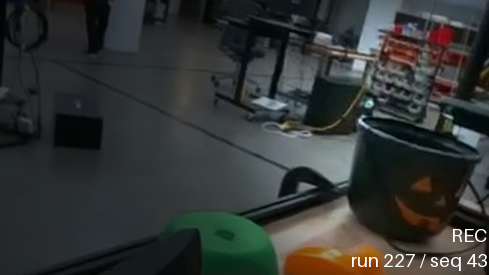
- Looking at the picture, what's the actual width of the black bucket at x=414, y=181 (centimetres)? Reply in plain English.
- The breadth of the black bucket at x=414, y=181 is about 14.7 cm.
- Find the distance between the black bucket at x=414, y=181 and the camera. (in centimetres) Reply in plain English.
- The distance from the camera to the black bucket at x=414, y=181 is 59.1 cm.
